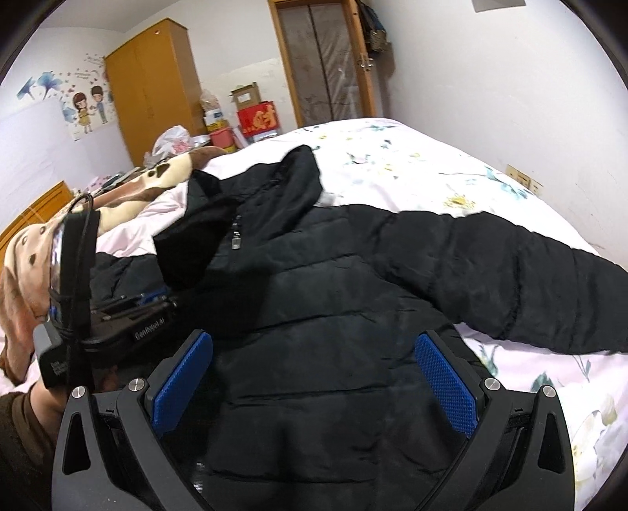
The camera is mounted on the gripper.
### Estimate the true distance between pixel (258, 124) and the bed @ (412, 165). A rough figure will do.
2309mm

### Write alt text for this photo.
A gripper with blue pads reaches toward a black padded jacket spread out on a floral bed in a bedroom.

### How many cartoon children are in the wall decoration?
Two children.

### camera to pixel (258, 124) distance pls
A rough figure will do.
2214mm

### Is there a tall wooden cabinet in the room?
Yes, a tall wooden cabinet stands near the back left corner.

### Figure out whether the bed @ (412, 165) or pixel (412, 141) is nearer the camera.
the bed @ (412, 165)

